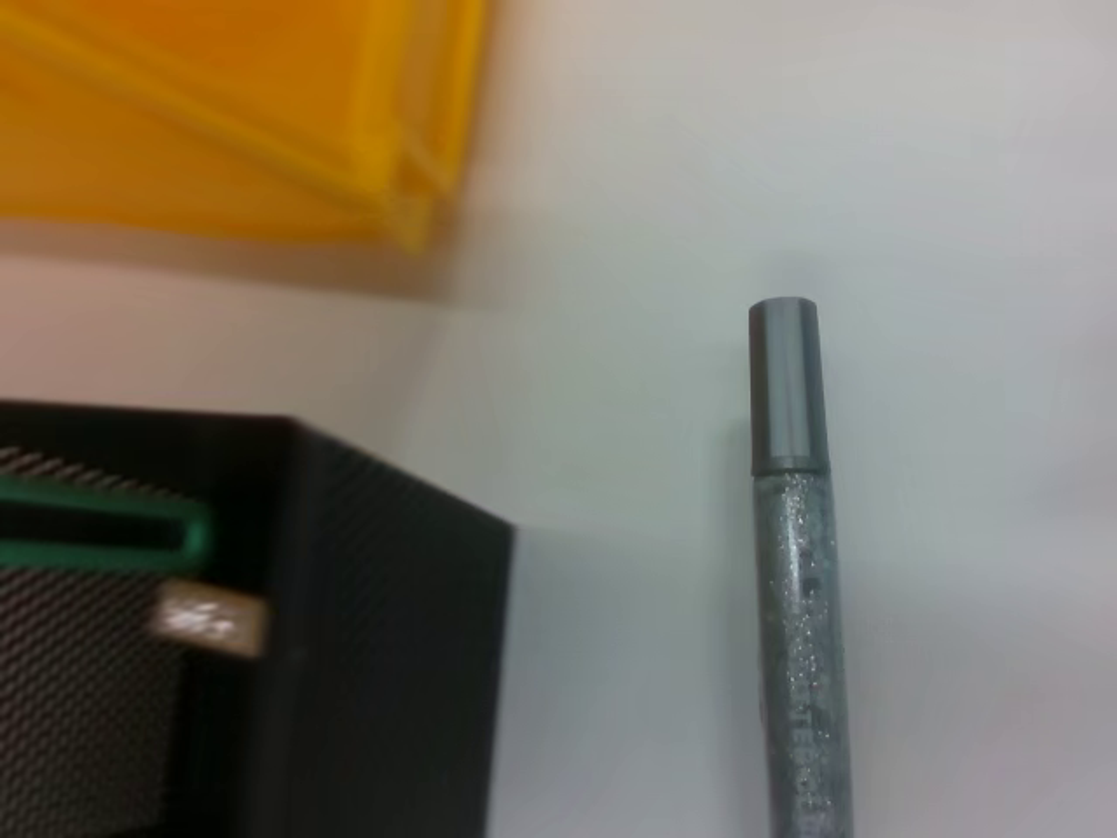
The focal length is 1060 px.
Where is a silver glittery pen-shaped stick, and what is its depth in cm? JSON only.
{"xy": [793, 498], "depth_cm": 19.0}
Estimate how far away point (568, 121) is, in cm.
24.5
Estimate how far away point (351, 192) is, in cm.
19.3
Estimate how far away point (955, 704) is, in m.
0.202
